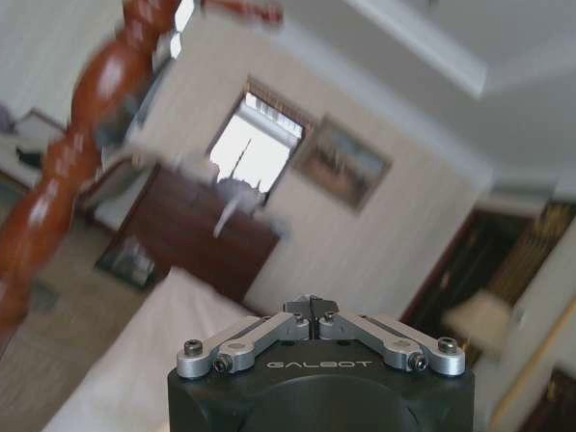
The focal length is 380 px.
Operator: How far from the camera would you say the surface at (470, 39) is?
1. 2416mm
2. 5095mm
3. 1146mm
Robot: 1
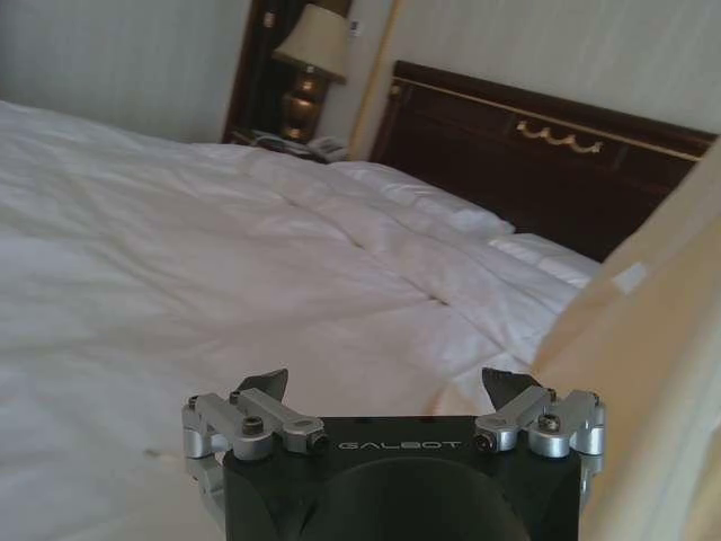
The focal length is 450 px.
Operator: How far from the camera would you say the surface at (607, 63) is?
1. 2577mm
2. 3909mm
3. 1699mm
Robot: 3
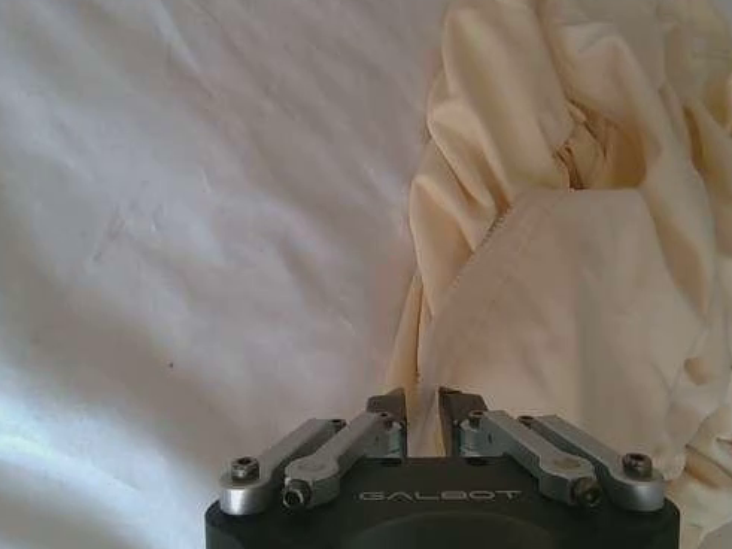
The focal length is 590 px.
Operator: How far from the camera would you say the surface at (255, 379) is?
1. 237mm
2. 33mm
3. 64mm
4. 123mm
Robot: 1
